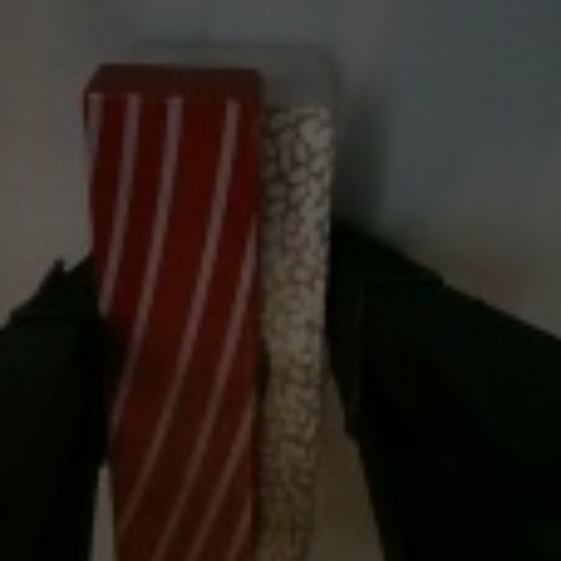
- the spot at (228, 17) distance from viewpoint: 113 mm
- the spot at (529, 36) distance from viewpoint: 113 mm
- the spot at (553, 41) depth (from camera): 113 mm
